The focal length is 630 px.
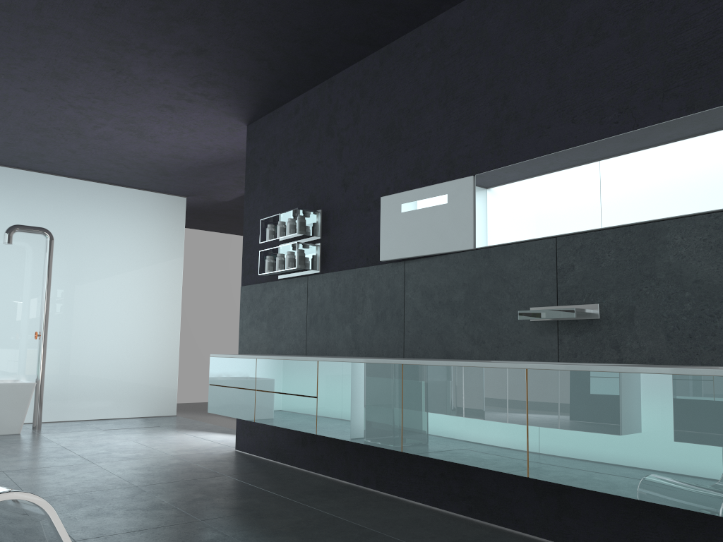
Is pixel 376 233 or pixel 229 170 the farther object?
pixel 229 170

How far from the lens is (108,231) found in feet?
33.2

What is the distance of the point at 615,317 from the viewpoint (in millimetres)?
3554

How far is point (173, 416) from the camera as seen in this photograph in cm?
1046

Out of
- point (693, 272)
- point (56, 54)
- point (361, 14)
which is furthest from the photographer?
point (56, 54)

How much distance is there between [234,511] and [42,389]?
219 inches

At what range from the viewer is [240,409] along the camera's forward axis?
5.48m

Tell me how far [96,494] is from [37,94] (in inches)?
168

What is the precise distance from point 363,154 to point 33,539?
4695 mm

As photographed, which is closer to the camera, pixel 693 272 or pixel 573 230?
pixel 693 272

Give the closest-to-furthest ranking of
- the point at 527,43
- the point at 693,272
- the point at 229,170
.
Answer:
the point at 693,272
the point at 527,43
the point at 229,170

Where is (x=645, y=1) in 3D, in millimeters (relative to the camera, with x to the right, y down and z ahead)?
(1625, -1618, 3579)

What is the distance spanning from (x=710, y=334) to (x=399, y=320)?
7.76 ft

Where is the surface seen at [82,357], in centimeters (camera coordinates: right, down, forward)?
(-434, 113, 975)

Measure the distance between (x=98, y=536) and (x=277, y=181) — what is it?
406cm

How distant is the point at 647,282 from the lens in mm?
3424

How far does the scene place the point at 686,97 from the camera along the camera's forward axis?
11.0ft

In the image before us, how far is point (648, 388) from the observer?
2.64m

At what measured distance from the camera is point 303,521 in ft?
13.6

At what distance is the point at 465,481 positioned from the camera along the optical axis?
4361mm

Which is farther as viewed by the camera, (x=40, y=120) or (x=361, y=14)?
(x=40, y=120)

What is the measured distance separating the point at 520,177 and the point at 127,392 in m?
8.07

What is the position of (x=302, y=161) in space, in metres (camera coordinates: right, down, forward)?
(-0.60, -1.26, 6.41)
